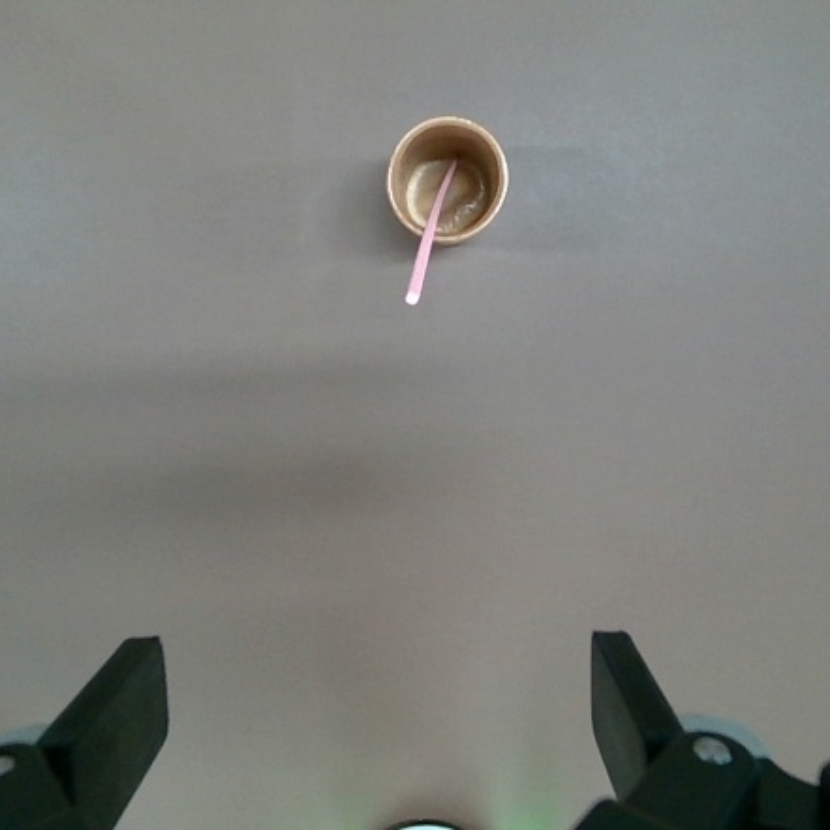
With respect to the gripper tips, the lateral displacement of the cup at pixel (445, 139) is 2.8 centimeters right.
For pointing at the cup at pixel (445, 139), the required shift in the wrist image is up.
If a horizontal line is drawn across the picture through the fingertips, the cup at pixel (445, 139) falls above it.
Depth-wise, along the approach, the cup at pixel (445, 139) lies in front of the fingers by 37.7 centimeters.
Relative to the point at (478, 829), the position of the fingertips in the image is higher.
